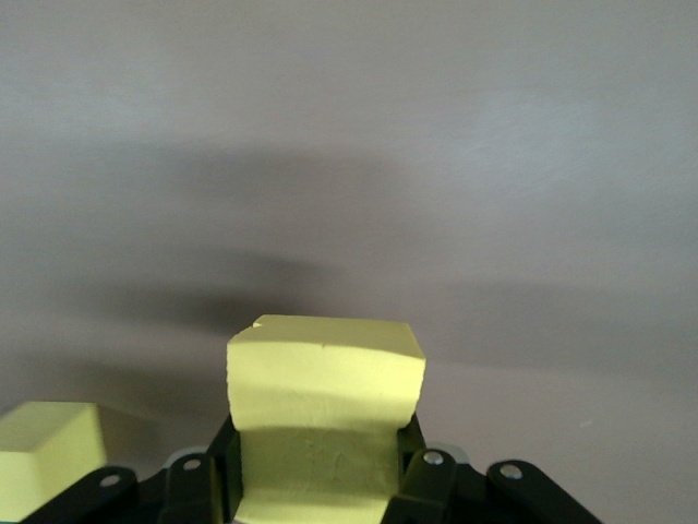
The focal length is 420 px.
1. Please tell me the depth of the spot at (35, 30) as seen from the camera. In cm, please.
approximately 28.7 cm
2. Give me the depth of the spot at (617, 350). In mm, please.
approximately 303 mm
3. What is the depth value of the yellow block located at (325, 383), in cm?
approximately 12.3 cm
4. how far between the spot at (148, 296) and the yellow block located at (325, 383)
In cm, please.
approximately 25.3 cm
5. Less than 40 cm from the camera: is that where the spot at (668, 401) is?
yes
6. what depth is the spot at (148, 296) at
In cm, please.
approximately 32.6 cm
